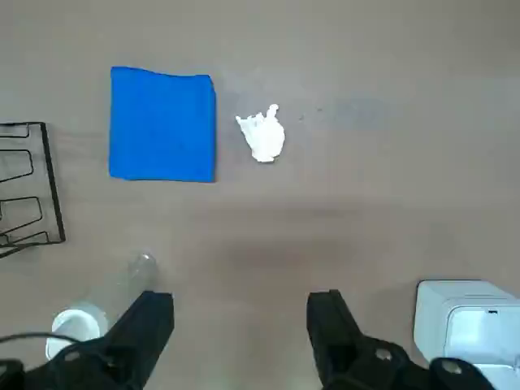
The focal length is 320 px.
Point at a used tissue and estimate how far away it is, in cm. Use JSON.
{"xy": [262, 134], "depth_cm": 54.9}
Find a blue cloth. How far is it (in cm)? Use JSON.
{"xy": [163, 123], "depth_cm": 53.8}
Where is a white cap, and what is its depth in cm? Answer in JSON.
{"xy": [82, 321], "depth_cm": 39.7}
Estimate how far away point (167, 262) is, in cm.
61.1
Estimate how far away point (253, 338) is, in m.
0.635
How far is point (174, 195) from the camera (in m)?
0.591
